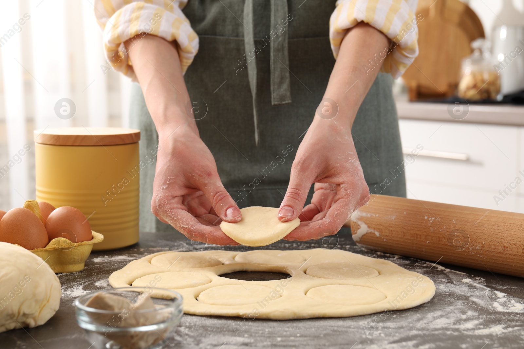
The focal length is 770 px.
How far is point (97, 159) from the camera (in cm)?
94.0
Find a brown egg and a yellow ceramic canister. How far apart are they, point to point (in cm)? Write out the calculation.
Brown egg: at (68, 225), depth ≈ 85.8 cm
Yellow ceramic canister: at (93, 177), depth ≈ 94.0 cm
Offset in the image plane ≈ 5.3 cm
Depth offset = 94.0 − 85.8 = 8.2 cm
Straight-line distance = √(offset in the image plane² + depth offset²) = √(5.3² + 8.2²) = 9.8 cm
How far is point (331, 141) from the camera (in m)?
0.873
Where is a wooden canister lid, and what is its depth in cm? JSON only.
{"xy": [86, 135], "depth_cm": 92.9}
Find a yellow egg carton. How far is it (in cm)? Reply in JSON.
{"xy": [67, 253], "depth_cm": 84.6}
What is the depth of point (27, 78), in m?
1.583
